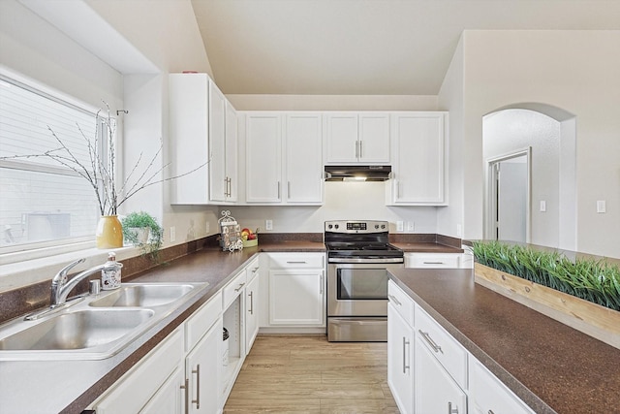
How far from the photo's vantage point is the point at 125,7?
1.88 m

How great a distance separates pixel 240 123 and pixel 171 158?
3.64ft

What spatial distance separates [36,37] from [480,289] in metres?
2.43

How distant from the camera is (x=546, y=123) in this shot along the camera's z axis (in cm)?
368

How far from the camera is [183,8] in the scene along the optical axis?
267 centimetres

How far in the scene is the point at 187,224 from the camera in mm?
2799

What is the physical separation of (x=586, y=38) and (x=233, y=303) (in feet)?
12.7

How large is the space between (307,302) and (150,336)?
2228 mm

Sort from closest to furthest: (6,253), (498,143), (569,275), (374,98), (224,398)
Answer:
(569,275), (6,253), (224,398), (374,98), (498,143)

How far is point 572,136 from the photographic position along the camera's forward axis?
10.0ft

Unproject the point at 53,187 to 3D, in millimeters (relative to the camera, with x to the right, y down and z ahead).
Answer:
(-1392, -105, 1772)

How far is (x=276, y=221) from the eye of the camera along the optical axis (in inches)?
149

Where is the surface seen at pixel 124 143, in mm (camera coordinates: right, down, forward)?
(-1320, -455, 2322)

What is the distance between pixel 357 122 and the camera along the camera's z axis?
3.41 metres

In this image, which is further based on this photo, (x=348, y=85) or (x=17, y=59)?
(x=348, y=85)

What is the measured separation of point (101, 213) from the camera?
2102 millimetres

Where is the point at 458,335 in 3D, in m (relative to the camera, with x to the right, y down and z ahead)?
(0.47, 0.41, 1.03)

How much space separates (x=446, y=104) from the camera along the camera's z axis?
3463mm

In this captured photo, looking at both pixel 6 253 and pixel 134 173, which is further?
pixel 134 173

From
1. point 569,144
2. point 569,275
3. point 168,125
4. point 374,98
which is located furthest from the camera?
point 374,98

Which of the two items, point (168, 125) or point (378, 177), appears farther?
point (378, 177)

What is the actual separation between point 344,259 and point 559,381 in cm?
238

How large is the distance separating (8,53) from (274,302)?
2541 mm
